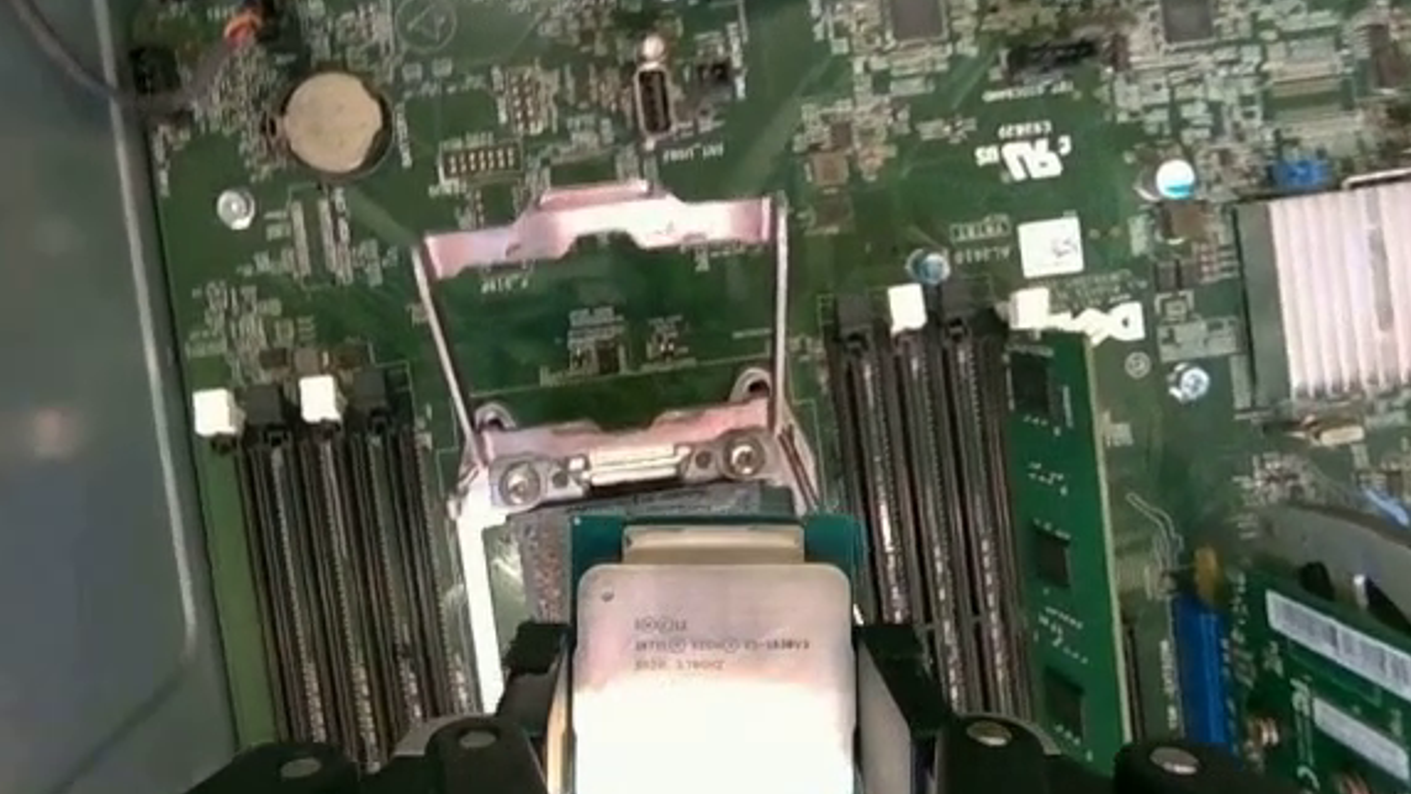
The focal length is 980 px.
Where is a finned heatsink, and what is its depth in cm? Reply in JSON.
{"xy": [1348, 270], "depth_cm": 20.0}
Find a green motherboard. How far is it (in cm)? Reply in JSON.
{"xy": [992, 122], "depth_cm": 20.7}
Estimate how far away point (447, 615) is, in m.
0.204
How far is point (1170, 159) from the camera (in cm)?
20.6
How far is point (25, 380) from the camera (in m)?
0.156
